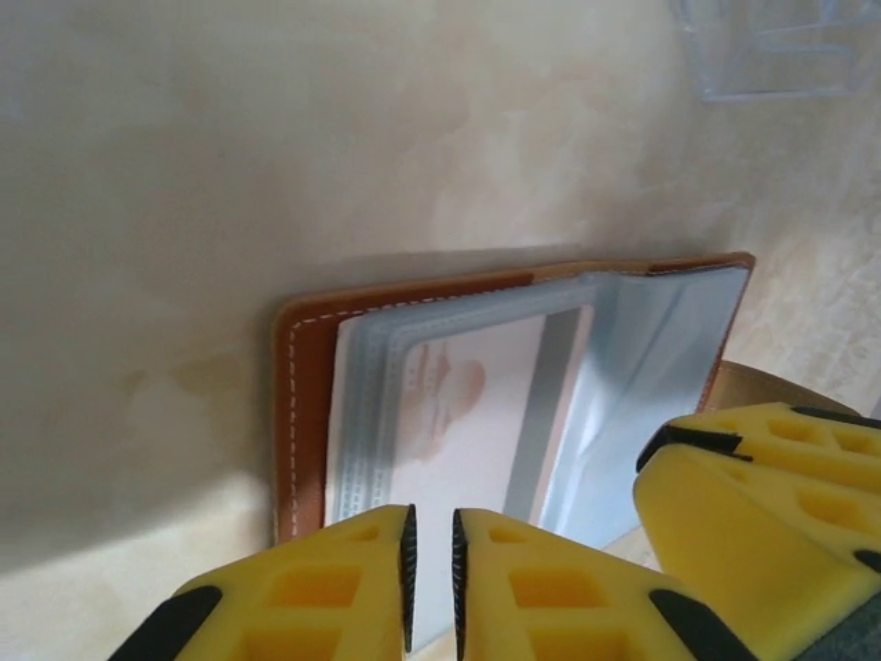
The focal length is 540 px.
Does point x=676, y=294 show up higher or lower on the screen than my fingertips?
In the image, point x=676, y=294 appears higher than the fingertips.

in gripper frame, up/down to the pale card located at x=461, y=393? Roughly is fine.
About 1 centimeter up.

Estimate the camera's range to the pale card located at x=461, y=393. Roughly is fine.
12 centimeters or so.

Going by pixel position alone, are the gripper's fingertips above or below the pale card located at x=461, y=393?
The gripper's fingertips appear below the pale card located at x=461, y=393 in the camera image.

